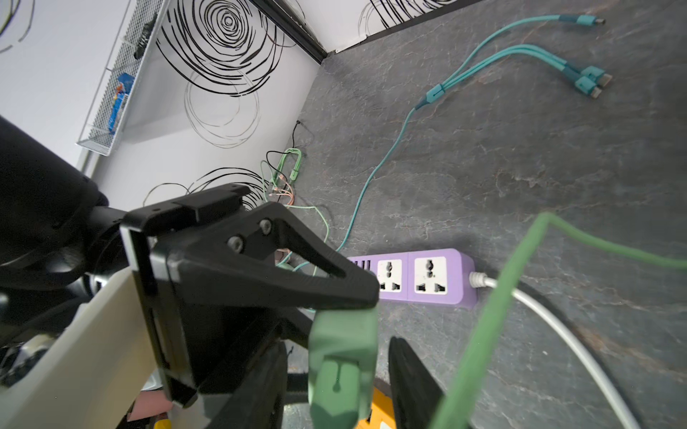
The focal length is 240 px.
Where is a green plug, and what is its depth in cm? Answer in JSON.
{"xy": [342, 353], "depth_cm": 8.5}
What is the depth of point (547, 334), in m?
0.19
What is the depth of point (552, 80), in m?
0.24
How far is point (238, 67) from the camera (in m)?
0.66
